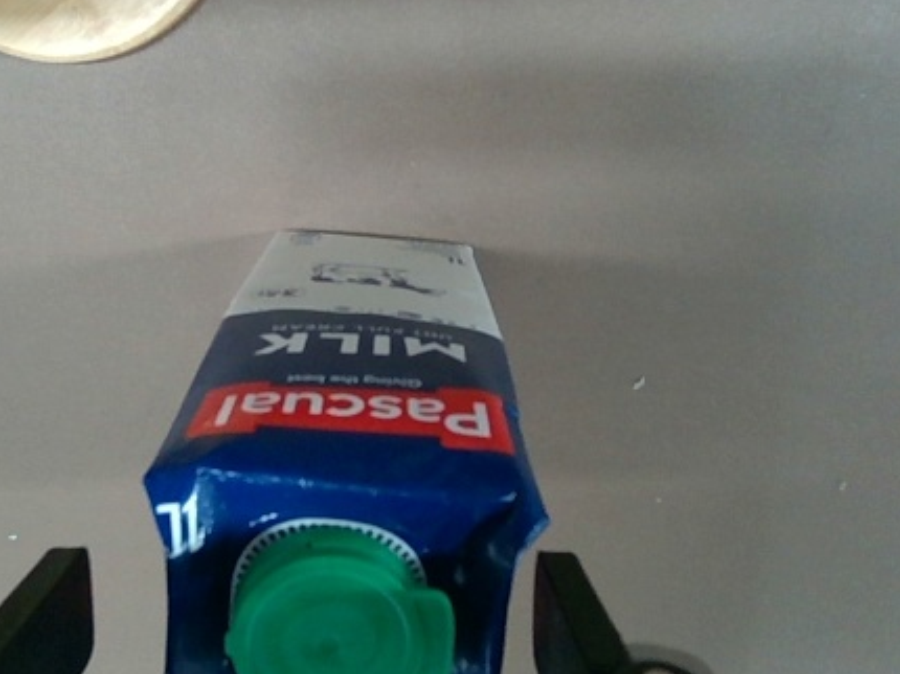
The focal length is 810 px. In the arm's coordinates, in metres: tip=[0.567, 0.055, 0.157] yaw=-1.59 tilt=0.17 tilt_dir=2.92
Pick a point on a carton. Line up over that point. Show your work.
Carton: pixel (348, 394)
Spot straight below the gripper: (311, 604)
Offset right in the image ≈ 0.008 m
Offset up in the image ≈ 0.044 m
Image right, in the arm's axes = (cos(yaw), sin(yaw)) = (cos(-1.59), sin(-1.59)) = (-0.019, -1.000)
Image up, in the arm's axes = (-sin(yaw), cos(yaw)) = (1.000, -0.019)
Move = offset right · image right + offset up · image up = 0.008 · (-0.019, -1.000) + 0.044 · (1.000, -0.019) = (0.044, -0.009) m
New position = tip + move = (0.567, 0.055) + (0.044, -0.009) = (0.611, 0.046) m
Distance to move = √(0.044² + (-0.009)²) = 0.045 m
Lined up before the move (within 0.02 m)? 0.045 ≥ 0.02, so no
